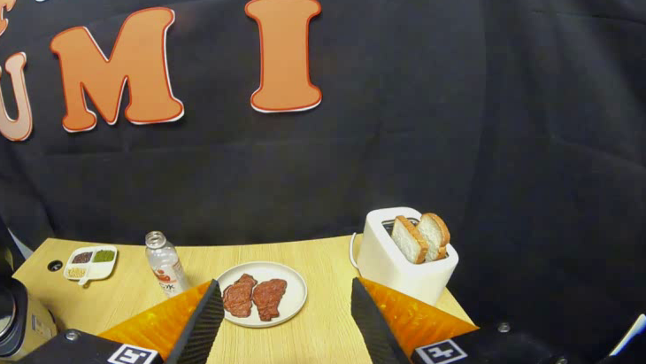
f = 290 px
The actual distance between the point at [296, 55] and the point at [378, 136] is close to 30.7 centimetres.
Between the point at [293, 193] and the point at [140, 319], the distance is 64.9 centimetres.
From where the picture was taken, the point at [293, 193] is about 73.5 centimetres away.
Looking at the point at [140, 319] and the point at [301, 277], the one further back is the point at [301, 277].
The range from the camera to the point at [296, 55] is 57.7 centimetres.
